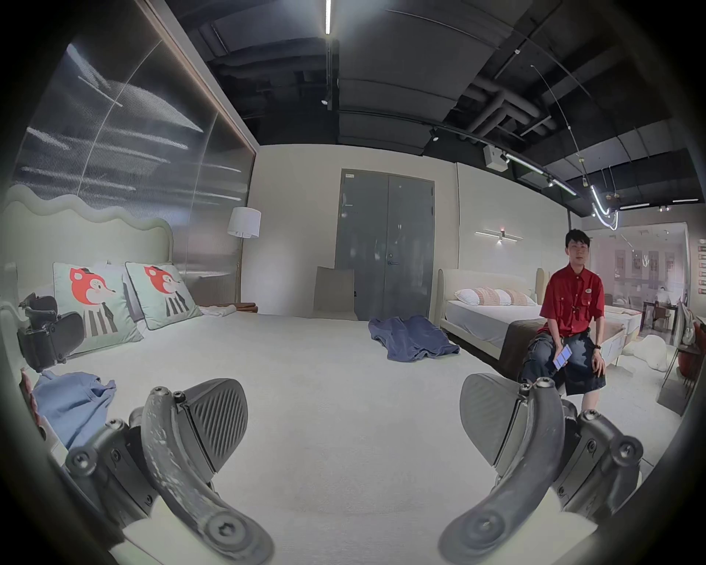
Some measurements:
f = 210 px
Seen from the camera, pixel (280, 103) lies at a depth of 2592mm.
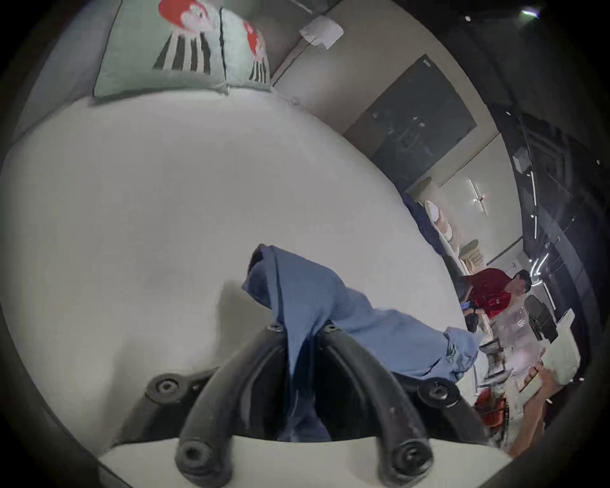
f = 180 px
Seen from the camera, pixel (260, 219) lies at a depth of 210mm.
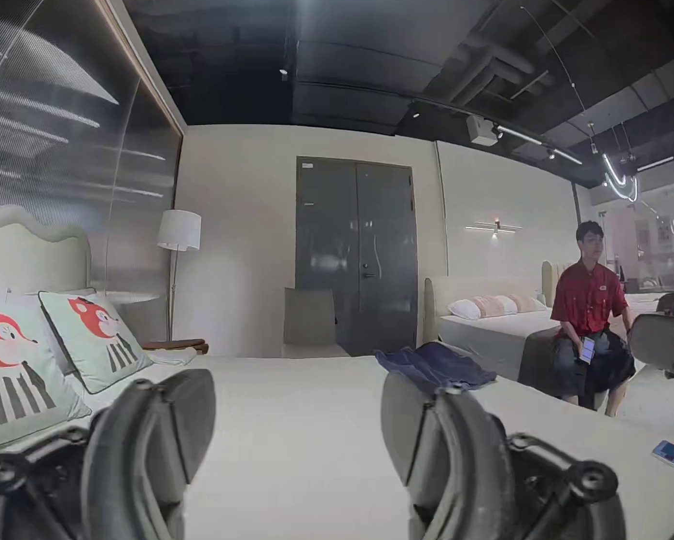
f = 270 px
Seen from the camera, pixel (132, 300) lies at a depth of 1749mm.
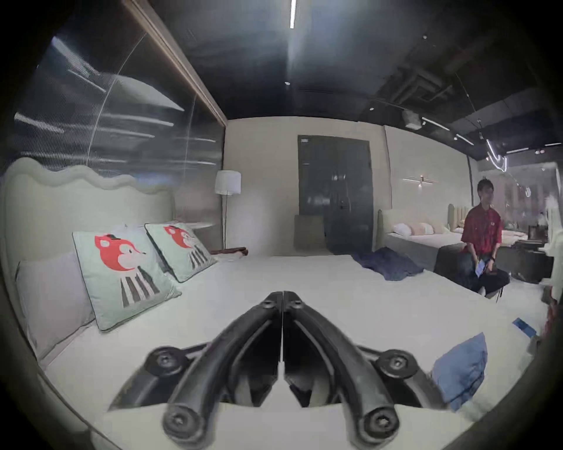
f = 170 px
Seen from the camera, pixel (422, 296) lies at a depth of 510mm.
